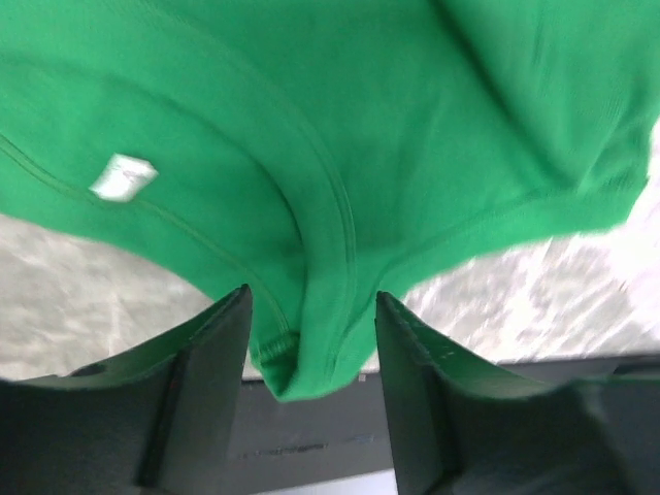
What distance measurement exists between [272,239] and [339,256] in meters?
0.030

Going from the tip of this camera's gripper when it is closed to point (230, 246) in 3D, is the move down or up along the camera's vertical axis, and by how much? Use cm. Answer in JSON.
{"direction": "up", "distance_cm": 1.9}

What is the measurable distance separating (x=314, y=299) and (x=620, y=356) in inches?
12.13

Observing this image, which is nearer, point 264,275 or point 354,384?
point 264,275

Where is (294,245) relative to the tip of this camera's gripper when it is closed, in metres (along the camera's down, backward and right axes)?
(-0.019, -0.026, -0.009)

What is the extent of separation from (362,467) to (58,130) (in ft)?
0.990

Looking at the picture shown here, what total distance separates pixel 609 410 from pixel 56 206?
15.7 centimetres

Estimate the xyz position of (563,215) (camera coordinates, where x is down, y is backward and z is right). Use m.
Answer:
(-0.017, -0.199, 0.117)

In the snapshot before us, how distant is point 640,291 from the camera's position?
288mm

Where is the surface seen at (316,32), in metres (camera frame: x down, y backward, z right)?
(-0.070, -0.129, -0.004)

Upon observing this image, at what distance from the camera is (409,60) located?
0.471ft

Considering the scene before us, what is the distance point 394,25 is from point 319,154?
5.0 centimetres

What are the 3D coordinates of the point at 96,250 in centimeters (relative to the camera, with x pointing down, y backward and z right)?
(0.0, -15.5, -9.0)

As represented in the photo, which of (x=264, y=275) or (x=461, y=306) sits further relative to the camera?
(x=461, y=306)

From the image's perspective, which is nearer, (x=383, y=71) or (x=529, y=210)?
(x=383, y=71)

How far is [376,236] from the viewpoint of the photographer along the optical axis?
0.611 feet

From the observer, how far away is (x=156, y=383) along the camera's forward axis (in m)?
0.071

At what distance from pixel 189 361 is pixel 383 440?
25.0cm

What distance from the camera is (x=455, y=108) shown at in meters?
0.160

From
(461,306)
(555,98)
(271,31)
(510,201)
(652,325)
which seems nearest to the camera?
(271,31)

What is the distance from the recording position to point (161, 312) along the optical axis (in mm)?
180

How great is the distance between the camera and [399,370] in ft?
0.341

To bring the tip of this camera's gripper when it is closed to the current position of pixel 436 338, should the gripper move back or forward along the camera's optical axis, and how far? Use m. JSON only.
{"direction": "back", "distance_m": 0.052}

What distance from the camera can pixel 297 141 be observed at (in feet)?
0.481

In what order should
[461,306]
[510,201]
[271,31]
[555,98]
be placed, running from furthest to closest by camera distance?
[461,306] > [510,201] > [555,98] > [271,31]

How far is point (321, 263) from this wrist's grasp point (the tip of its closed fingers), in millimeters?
30

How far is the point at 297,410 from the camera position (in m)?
0.249
